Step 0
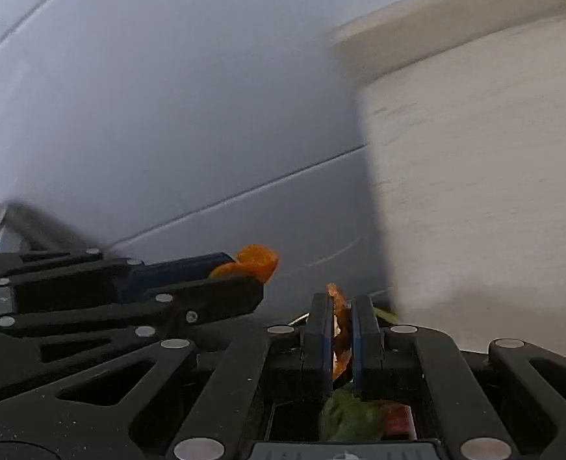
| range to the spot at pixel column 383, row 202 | 256 mm |
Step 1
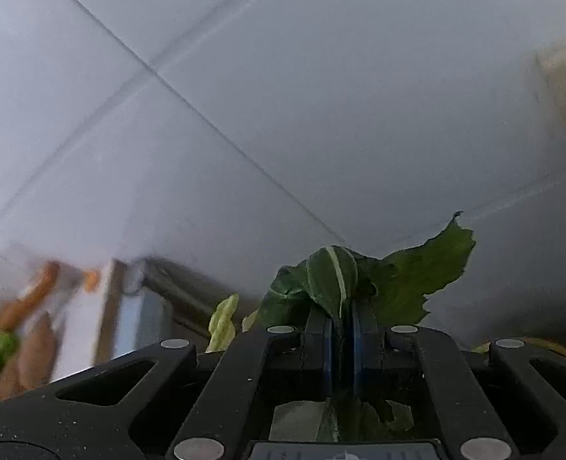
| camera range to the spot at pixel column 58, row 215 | 389 mm |
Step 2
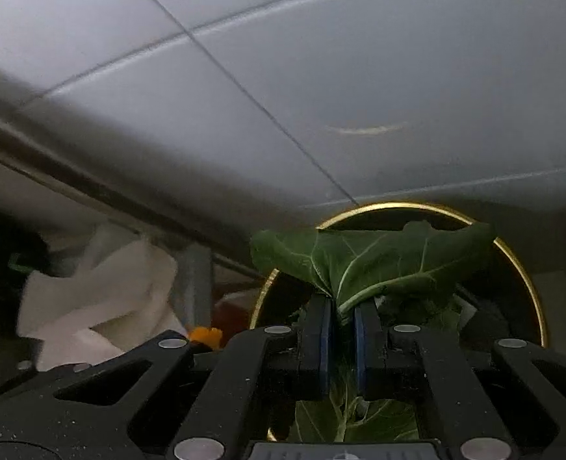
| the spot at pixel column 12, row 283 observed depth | 489 mm |
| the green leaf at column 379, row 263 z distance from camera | 137 mm |
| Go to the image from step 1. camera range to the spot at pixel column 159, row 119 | 304 mm |
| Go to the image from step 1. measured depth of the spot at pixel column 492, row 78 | 259 mm |
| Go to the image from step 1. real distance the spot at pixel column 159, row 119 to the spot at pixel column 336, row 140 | 117 mm |
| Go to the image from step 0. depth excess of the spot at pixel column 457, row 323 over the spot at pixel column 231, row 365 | 117 mm |
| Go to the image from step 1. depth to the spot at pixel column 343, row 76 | 269 mm |
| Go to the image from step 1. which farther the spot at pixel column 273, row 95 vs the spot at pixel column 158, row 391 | the spot at pixel column 273, row 95 |
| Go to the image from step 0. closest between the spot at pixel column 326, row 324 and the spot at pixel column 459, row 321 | the spot at pixel column 326, row 324 |
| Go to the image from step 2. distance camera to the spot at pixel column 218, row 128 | 328 mm |
